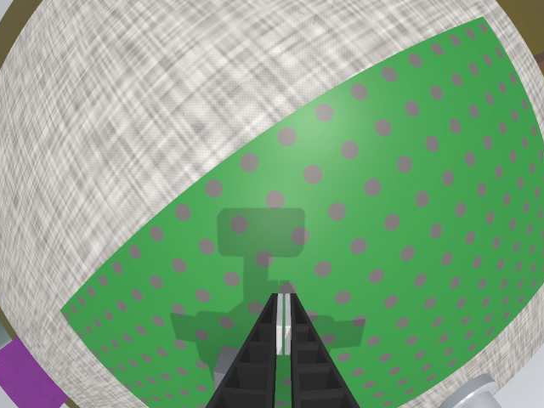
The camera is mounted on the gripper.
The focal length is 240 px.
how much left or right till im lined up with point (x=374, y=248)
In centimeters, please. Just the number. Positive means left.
-6

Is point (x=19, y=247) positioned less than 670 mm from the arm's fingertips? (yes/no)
yes

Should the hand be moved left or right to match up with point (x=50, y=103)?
left

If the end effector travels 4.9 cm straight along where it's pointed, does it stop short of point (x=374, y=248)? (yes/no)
no

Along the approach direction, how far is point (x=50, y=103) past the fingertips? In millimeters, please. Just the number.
41

